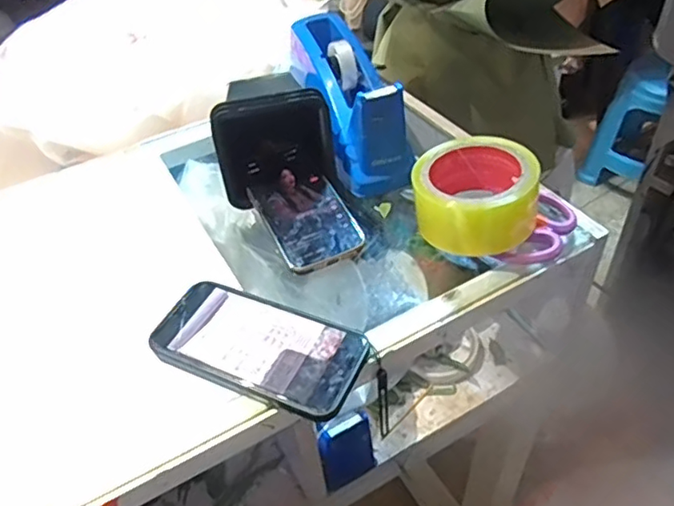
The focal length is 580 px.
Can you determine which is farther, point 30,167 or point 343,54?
point 30,167

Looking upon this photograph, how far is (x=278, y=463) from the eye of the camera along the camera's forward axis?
1.800 ft

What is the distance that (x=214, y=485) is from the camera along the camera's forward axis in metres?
0.53

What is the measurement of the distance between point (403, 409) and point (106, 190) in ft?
1.31

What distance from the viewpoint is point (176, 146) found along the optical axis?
654 mm

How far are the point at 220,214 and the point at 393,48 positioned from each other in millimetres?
396

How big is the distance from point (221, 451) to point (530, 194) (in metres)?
0.31

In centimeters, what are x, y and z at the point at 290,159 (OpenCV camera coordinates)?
(-4.6, -9.2, 56.8)

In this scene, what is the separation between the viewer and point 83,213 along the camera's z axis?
627mm

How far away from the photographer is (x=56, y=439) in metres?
0.43

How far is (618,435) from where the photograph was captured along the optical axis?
35.10 inches

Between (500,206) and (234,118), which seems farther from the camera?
(234,118)

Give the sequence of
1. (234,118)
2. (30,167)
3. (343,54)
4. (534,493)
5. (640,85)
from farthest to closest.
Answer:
(640,85) → (30,167) → (534,493) → (343,54) → (234,118)

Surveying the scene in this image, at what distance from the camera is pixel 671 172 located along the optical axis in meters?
0.86

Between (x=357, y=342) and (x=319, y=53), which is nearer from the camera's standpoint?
(x=357, y=342)

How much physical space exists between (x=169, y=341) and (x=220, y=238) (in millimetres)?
187

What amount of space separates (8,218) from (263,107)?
0.34 m

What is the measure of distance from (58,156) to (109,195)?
0.943 ft

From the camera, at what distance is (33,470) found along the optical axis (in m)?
0.41

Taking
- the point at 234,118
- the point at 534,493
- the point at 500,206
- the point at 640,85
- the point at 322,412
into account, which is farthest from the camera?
the point at 640,85

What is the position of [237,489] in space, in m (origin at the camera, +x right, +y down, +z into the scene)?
(-0.092, 0.218, 0.533)

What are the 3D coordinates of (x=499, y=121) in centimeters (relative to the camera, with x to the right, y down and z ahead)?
(22.9, -18.5, 81.3)

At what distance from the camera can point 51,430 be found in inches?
17.33
